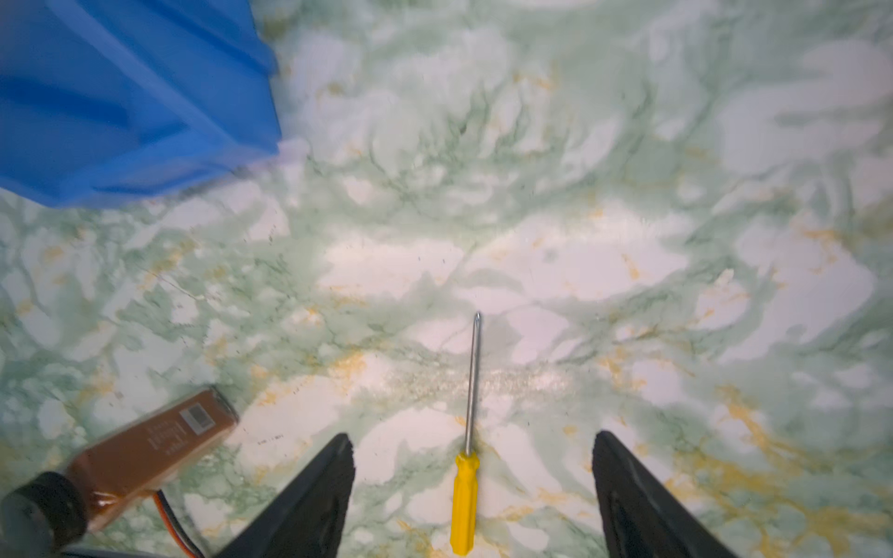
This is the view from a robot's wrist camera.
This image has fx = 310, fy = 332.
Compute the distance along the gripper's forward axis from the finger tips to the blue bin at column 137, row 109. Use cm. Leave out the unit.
21.4

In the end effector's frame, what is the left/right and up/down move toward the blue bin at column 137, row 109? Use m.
0.256 to the left and 0.087 up

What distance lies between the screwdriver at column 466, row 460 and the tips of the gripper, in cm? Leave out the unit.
14.5

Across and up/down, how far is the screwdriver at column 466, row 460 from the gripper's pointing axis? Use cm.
0.8 to the right and 12.0 down

